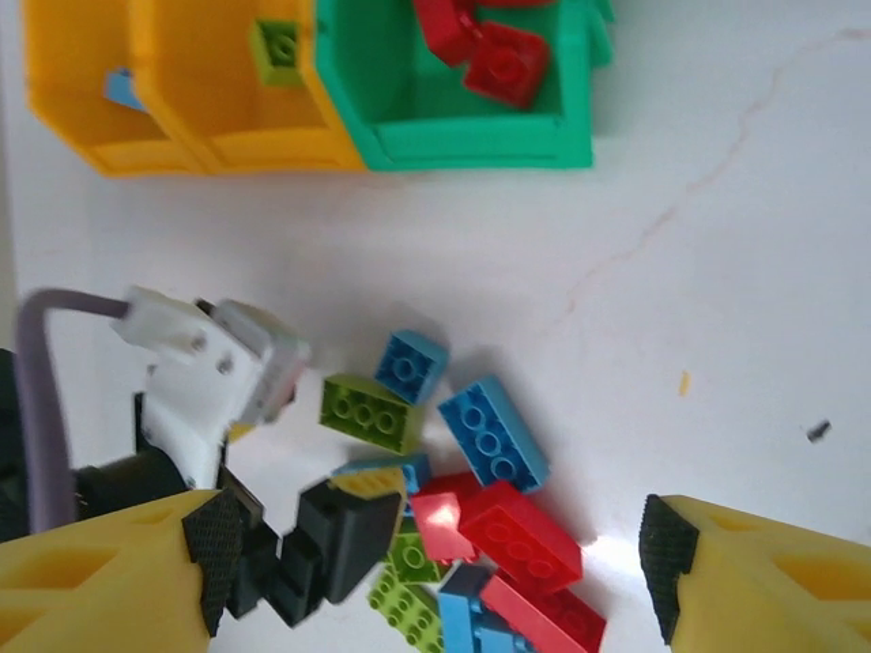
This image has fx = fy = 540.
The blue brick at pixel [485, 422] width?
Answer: 4 centimeters
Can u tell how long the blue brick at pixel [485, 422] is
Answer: 6 centimeters
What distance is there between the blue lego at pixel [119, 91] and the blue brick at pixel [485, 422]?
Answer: 34 centimeters
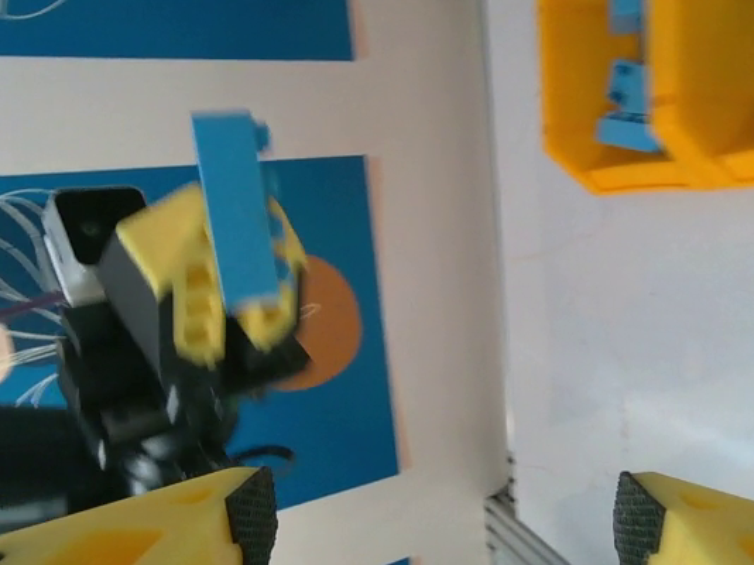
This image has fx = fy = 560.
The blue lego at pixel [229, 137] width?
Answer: 2 centimeters
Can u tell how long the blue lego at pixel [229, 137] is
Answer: 6 centimeters
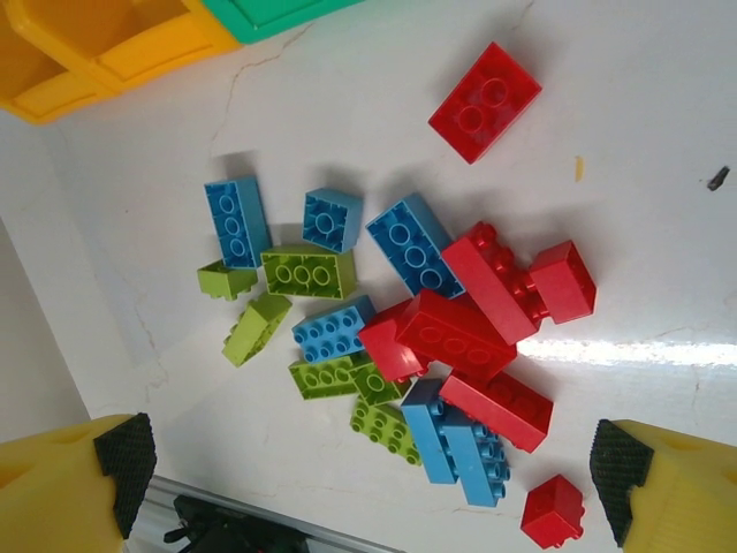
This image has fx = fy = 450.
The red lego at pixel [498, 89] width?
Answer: 3 centimeters
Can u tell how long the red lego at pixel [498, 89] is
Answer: 5 centimeters
